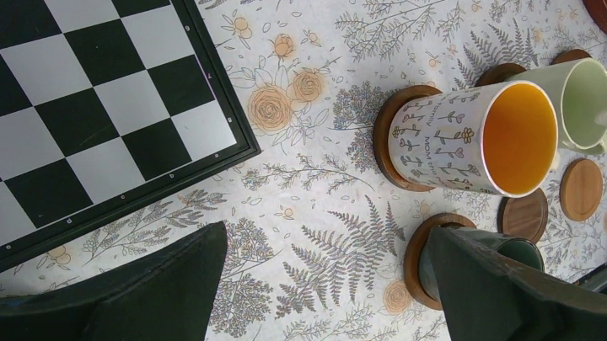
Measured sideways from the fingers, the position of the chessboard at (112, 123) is 149 mm left.
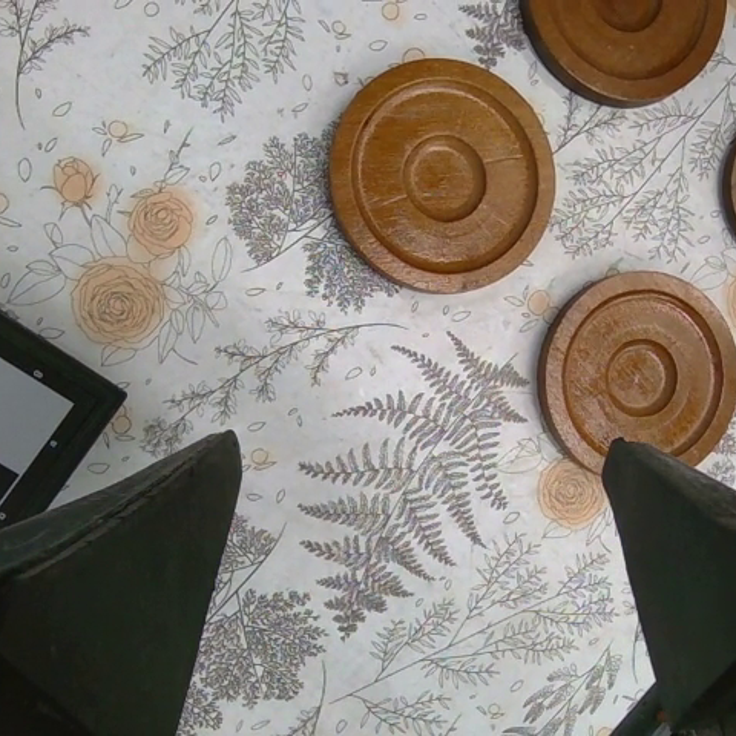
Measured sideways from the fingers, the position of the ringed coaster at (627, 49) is 99 mm right.
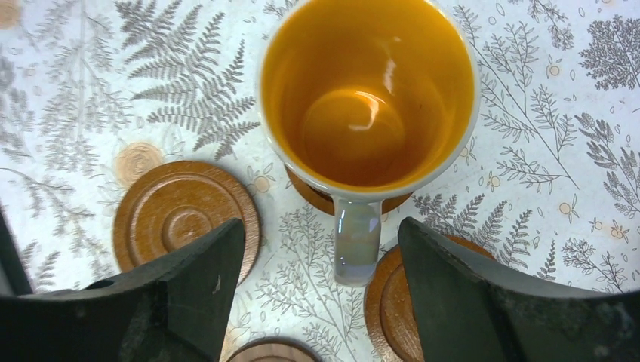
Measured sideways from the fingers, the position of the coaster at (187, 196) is 101 mm left.
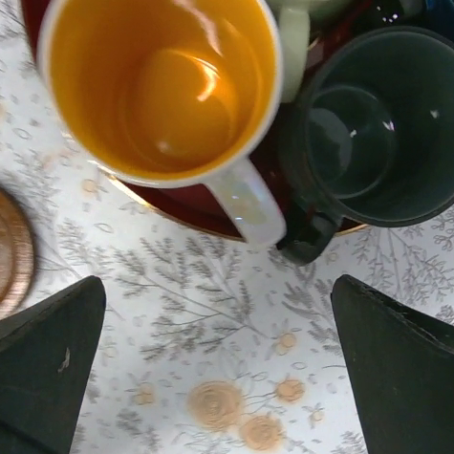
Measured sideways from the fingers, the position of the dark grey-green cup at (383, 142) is 108 mm right.
